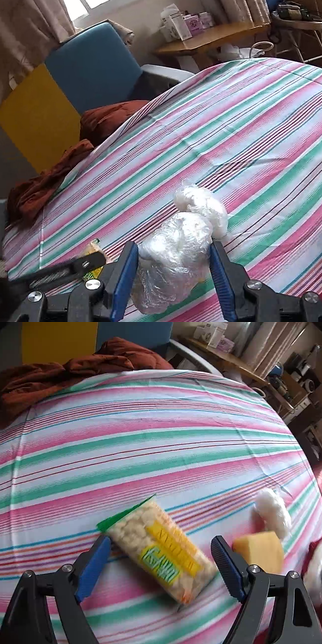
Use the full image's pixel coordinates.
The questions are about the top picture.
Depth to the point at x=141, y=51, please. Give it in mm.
1173
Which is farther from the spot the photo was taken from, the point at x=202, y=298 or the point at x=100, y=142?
point at x=100, y=142
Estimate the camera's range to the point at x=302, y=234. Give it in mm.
156
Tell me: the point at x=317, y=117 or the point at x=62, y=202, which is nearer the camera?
point at x=317, y=117
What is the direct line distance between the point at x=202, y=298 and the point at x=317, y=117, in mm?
321
